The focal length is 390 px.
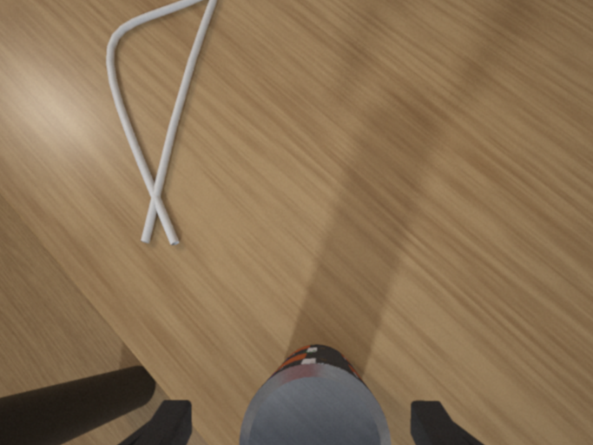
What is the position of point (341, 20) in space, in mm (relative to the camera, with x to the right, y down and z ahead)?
(39, -174, 332)

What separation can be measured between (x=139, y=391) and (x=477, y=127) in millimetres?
796

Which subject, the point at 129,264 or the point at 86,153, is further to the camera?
the point at 86,153

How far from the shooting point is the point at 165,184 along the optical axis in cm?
30.4

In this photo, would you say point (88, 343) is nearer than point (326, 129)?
No

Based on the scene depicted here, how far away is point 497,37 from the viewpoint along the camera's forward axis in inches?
12.54

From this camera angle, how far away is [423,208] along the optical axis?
0.940 ft

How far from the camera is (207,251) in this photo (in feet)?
0.945

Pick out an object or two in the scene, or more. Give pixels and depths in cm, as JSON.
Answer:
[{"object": "can", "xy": [314, 409], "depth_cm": 13.4}]

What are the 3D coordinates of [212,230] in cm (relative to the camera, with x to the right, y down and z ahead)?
(-6.4, 0.6, 29.2)

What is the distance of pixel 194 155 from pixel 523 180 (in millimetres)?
252

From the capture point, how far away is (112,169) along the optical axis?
1.016 feet

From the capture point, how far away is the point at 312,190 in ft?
0.968

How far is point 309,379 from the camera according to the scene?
13.6 centimetres

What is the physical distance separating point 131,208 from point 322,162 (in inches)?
6.01

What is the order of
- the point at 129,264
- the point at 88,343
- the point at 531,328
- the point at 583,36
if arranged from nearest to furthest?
the point at 531,328 < the point at 129,264 < the point at 583,36 < the point at 88,343

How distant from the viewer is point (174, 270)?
286 mm

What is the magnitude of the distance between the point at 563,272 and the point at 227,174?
9.97 inches
